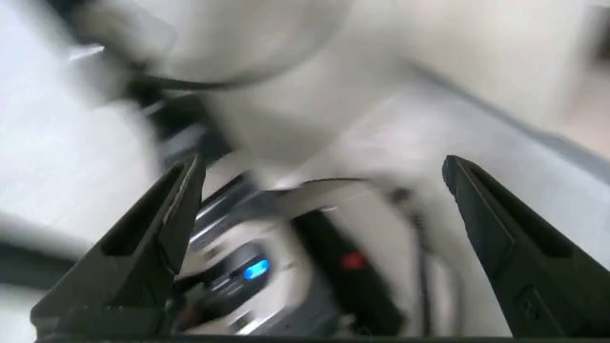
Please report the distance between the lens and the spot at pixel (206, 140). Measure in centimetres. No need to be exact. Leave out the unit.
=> 52
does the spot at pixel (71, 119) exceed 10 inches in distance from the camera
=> Yes.
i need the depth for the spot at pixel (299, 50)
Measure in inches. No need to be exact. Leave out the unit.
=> 28
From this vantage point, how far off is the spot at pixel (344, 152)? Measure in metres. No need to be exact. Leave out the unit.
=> 0.99
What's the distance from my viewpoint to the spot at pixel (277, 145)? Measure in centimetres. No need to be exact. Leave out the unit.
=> 87
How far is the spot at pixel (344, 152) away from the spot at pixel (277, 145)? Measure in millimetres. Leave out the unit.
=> 234
